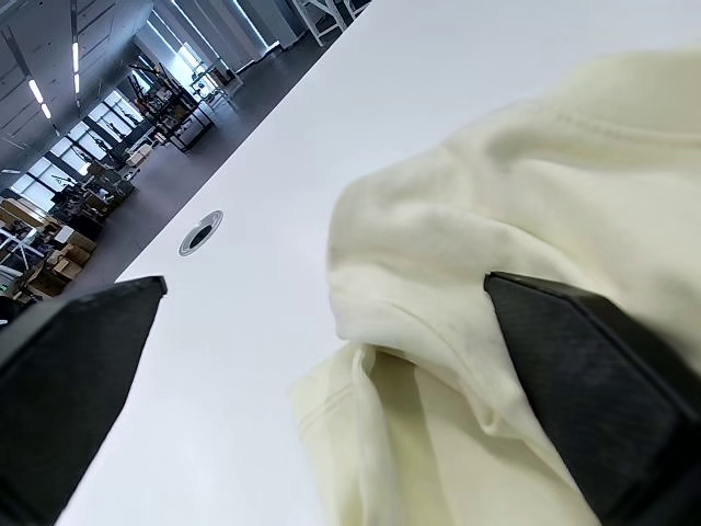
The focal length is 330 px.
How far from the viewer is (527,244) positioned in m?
0.09

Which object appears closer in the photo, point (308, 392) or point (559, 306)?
point (559, 306)

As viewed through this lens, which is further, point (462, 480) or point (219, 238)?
point (219, 238)

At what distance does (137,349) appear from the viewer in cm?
8.3

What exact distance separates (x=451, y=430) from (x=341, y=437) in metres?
0.04

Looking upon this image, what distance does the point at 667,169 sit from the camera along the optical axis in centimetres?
10.2

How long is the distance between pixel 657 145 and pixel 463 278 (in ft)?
0.25

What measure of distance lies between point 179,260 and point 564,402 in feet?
1.34

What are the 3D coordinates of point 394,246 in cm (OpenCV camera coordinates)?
(1.4, -1.1, 11.1)

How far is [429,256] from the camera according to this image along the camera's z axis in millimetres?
106

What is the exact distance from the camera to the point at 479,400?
8.1 centimetres

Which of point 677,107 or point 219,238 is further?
point 219,238

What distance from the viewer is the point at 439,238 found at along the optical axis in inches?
4.21

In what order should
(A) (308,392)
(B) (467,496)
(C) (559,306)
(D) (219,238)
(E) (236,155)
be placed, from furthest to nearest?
(E) (236,155) > (D) (219,238) > (A) (308,392) > (B) (467,496) > (C) (559,306)

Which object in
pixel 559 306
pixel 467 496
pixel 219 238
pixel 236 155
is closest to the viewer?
pixel 559 306

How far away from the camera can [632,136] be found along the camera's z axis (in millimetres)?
108

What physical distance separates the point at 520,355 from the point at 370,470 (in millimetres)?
57

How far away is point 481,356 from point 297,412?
9.1 centimetres

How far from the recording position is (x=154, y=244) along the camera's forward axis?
45.6 cm

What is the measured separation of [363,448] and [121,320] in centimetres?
7.7

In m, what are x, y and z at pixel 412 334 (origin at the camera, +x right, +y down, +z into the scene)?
(0.016, 0.015, 0.089)

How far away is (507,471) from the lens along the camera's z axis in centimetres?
9.0

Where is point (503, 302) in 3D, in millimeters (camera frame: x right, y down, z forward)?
(37, 6, 81)
